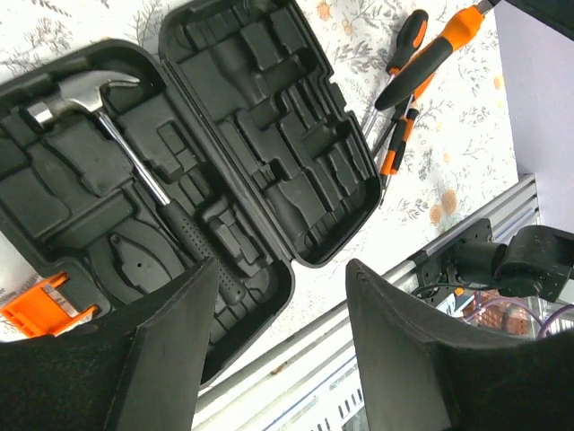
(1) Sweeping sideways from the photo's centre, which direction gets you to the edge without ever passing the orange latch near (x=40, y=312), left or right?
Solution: right
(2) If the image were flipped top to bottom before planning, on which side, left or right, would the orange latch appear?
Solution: left
